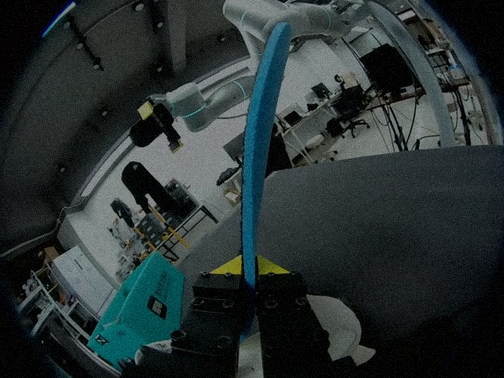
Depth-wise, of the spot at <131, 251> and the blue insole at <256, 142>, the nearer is the blue insole at <256, 142>.
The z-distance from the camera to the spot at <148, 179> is 186 centimetres.
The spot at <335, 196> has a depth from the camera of 36 centimetres.
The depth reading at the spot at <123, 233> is 260 centimetres.
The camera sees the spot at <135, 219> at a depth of 248 centimetres.
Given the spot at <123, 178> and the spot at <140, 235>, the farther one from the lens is the spot at <140, 235>.
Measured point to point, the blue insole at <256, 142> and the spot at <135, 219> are 324 centimetres apart.
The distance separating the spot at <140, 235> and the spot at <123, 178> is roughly 111 centimetres.
